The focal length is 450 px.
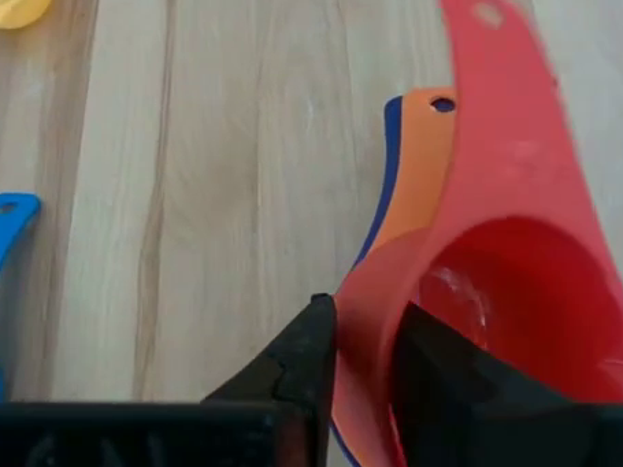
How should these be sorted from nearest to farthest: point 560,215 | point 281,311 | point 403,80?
point 560,215 < point 281,311 < point 403,80

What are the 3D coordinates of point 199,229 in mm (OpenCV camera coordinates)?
(-52, -2, 205)

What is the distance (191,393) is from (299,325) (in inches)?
4.78

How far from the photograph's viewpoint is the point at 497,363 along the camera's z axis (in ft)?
0.226

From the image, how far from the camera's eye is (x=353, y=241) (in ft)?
0.638

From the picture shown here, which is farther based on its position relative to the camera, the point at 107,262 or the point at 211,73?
the point at 211,73

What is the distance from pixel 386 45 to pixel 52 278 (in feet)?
0.645

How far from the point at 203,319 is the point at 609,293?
14.9 centimetres

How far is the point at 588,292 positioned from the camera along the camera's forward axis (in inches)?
4.37

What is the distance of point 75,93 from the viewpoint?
0.235 metres

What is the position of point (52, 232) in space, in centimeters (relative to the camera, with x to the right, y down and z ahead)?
(-12.5, -0.1, 21.3)

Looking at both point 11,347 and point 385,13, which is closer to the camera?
point 11,347

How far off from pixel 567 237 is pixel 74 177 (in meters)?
0.215

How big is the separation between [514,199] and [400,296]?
3.7 cm

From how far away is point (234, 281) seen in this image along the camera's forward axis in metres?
0.196

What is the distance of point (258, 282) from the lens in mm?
194

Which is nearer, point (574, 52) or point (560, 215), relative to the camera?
point (560, 215)

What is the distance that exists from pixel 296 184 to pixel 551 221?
122 mm

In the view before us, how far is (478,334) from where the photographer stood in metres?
0.130

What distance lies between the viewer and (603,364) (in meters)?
0.112

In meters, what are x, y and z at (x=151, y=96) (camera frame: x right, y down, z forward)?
(-0.083, -0.071, 0.229)

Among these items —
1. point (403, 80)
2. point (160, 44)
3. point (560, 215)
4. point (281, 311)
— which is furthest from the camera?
point (160, 44)

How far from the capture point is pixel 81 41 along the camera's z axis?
9.64 inches
